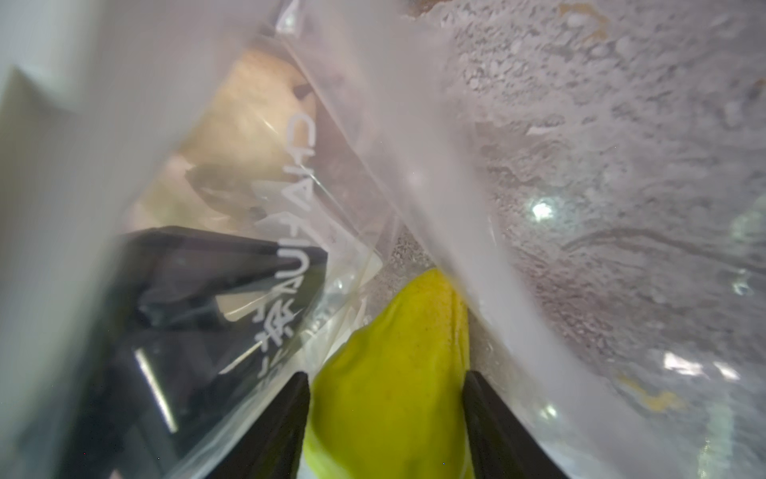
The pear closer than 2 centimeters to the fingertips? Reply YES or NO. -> YES
